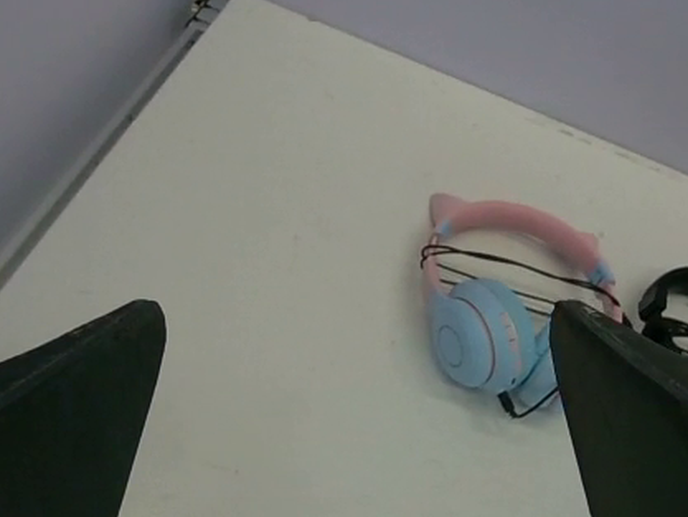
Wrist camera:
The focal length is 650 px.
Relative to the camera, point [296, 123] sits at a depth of 63.9cm.
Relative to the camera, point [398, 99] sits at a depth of 69.9cm.
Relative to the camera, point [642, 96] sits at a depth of 70.1cm.
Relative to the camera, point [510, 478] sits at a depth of 47.8cm.
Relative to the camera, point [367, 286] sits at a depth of 54.7cm.
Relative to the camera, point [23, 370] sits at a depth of 10.3cm.
